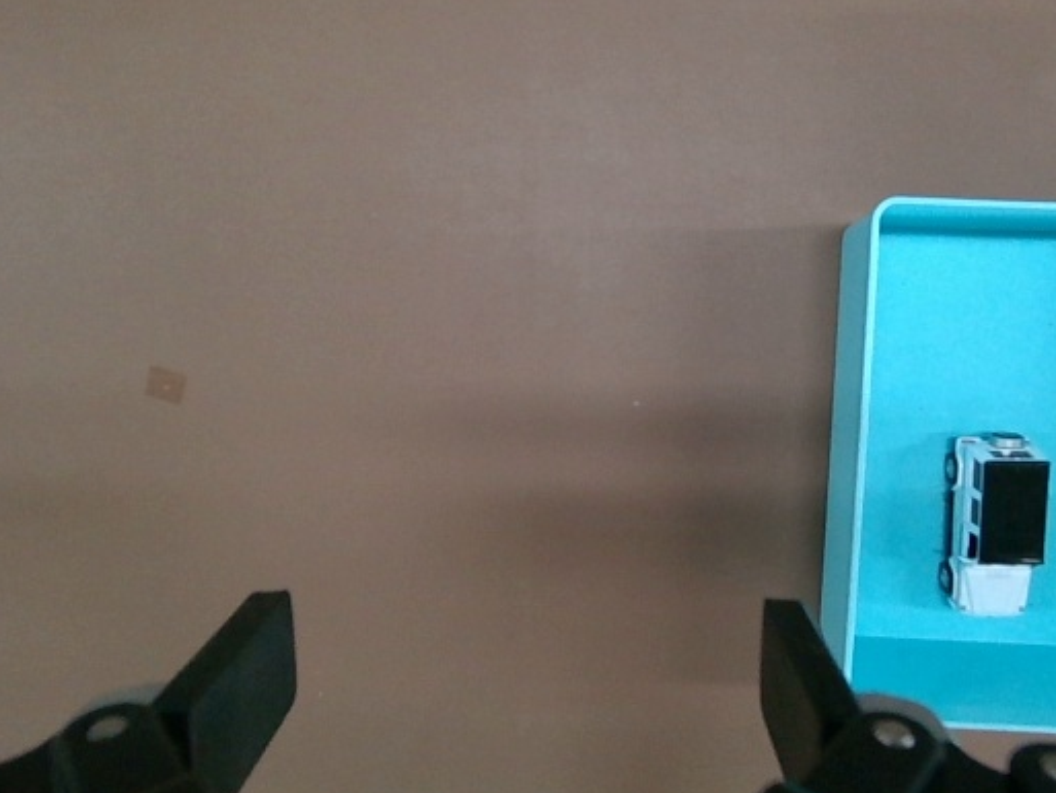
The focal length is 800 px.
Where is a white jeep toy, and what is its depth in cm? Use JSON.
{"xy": [997, 470], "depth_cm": 51.2}
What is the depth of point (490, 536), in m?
0.589
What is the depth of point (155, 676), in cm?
61.5
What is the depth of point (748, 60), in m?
0.550
